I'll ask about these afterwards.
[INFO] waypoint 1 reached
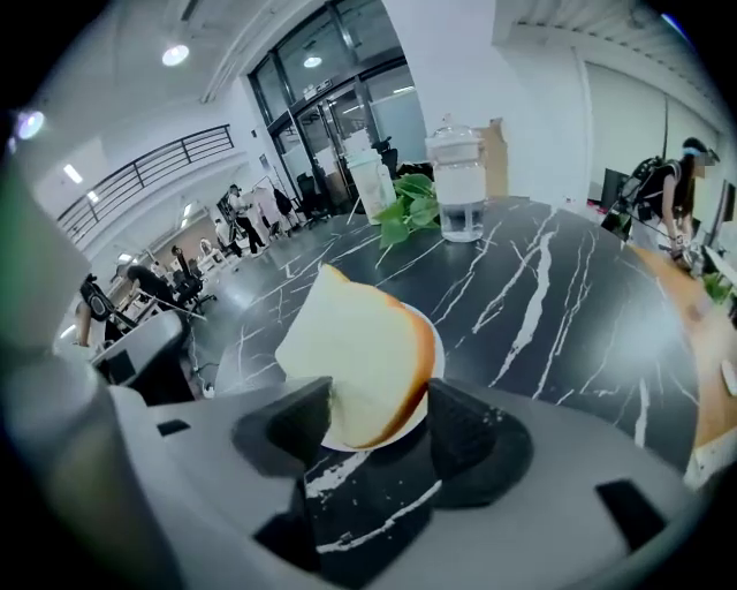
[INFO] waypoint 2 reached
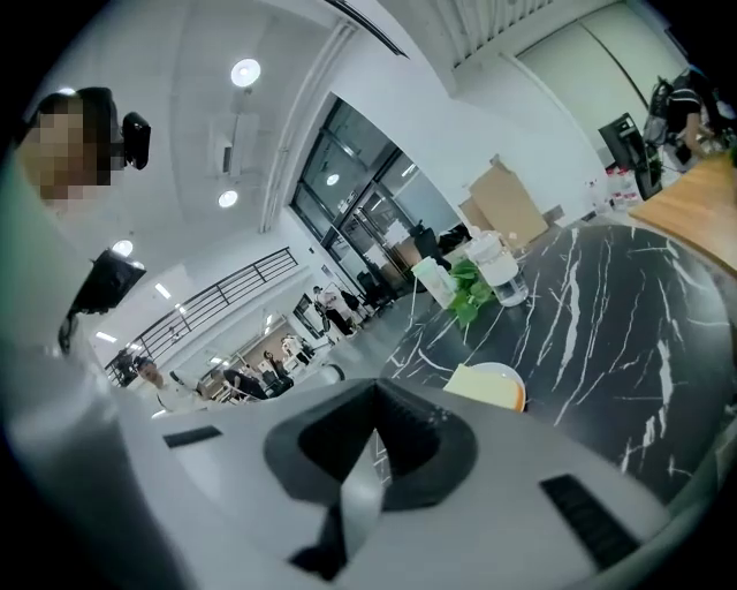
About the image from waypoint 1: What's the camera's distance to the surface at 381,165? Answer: Estimated at 37 centimeters.
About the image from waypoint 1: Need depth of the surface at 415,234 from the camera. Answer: Approximately 35 centimeters.
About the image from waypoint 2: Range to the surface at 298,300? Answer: About 592 centimeters from the camera.
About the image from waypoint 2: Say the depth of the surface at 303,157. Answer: 355 centimeters.
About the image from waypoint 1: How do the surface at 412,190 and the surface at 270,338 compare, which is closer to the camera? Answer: The surface at 270,338 is nearer the lens.
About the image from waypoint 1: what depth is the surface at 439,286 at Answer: Maybe 21 centimeters.
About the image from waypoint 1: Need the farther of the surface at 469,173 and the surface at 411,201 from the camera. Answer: It's the surface at 411,201.
